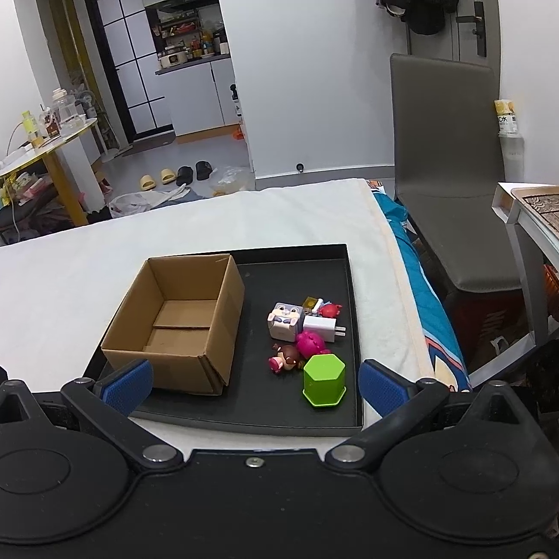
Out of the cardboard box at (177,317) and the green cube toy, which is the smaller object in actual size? green cube toy
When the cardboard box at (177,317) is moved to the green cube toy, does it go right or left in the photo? right
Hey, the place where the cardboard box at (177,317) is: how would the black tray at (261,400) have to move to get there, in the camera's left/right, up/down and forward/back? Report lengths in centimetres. left 14.9; up 10.4; forward 13.5
